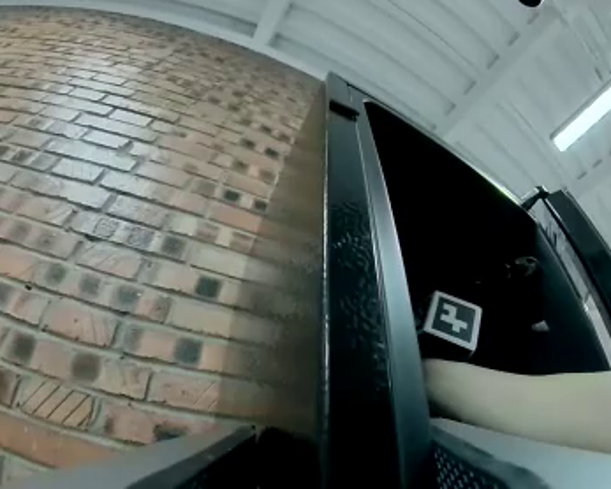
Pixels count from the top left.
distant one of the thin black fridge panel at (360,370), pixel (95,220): pixel (95,220)
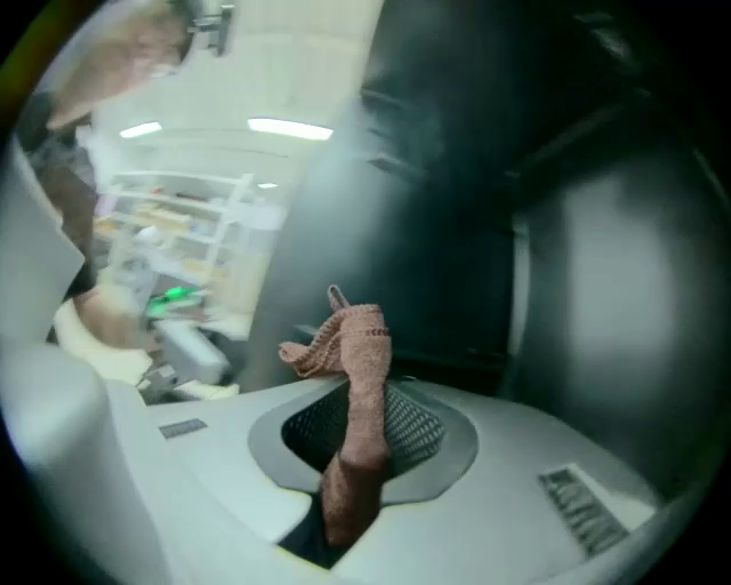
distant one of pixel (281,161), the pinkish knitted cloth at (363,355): pixel (281,161)
